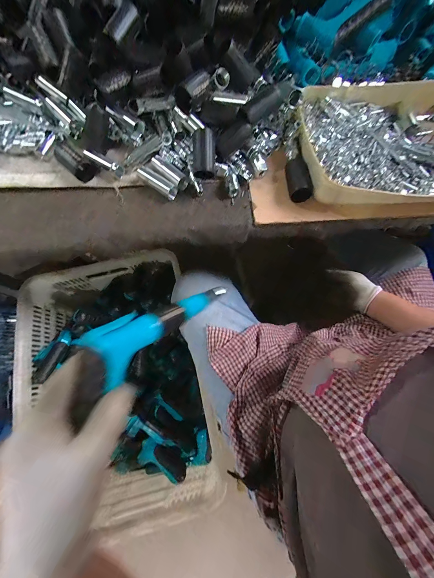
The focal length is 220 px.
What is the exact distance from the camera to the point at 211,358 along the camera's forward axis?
41.3 centimetres

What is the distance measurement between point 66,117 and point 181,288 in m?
0.353

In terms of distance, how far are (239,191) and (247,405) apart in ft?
1.164

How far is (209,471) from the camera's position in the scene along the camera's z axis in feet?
1.907

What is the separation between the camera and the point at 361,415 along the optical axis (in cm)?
18.2

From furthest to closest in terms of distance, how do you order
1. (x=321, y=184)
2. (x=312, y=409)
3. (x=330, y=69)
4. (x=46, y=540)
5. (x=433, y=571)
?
(x=330, y=69) → (x=321, y=184) → (x=312, y=409) → (x=46, y=540) → (x=433, y=571)

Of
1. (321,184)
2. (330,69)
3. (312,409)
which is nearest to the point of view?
(312,409)

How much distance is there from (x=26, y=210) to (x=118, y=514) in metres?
0.647

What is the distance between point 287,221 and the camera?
1.163ft

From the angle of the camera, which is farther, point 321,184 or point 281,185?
point 281,185

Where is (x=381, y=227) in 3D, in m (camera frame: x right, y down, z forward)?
(0.276, -0.104, 0.376)

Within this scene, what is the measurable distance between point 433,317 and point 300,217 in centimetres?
29.1

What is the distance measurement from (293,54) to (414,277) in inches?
19.18

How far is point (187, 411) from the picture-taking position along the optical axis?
65.8 cm

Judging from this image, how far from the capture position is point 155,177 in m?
0.365

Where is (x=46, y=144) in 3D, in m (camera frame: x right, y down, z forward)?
(-0.295, -0.251, 0.388)

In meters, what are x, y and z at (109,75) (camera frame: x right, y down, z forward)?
(-0.170, -0.337, 0.354)

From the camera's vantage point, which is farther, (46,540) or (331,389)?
(331,389)

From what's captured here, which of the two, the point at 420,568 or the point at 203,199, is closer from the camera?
the point at 420,568

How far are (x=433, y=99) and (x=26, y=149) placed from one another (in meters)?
0.732

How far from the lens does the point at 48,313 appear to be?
2.161 ft

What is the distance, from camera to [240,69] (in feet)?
1.193

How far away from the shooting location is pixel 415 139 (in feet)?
1.286
